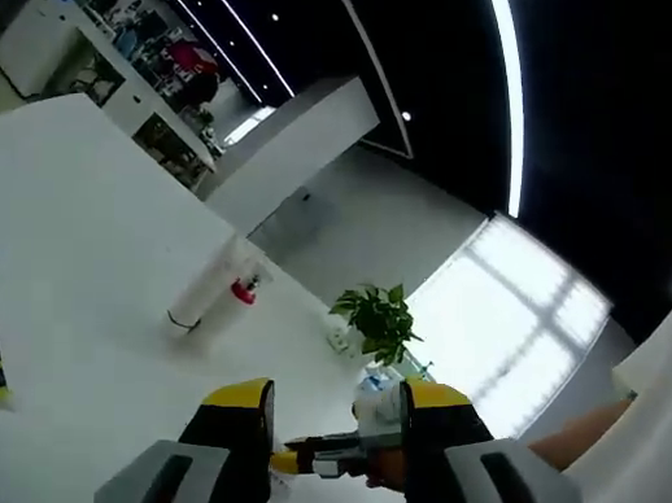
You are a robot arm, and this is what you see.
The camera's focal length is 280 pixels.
Question: distance camera the spot at pixel (504,123)
A rough figure will do.
Answer: Around 1.9 m.

Question: distance camera the spot at pixel (357,206)
A rough figure will do.
Answer: Around 3.4 m.

Question: distance camera the spot at pixel (261,154)
A rough figure will do.
Answer: Around 2.5 m.

Question: distance camera the spot at pixel (514,213)
A rough figure will do.
Answer: Around 2.2 m.

